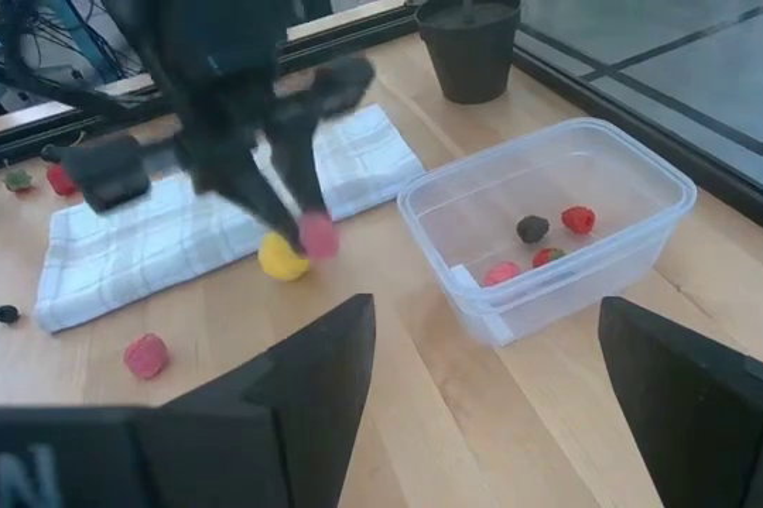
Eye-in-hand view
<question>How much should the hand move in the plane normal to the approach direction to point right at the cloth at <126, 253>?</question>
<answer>left by 30.8 cm, down by 9.1 cm</answer>
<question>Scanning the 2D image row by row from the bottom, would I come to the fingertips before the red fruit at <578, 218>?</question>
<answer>yes</answer>
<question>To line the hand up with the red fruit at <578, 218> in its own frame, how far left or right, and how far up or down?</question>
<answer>right by 10.0 cm, down by 5.0 cm</answer>
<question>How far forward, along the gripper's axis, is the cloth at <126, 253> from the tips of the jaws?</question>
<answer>29.6 cm</answer>
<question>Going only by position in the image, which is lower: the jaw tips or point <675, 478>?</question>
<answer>point <675, 478></answer>
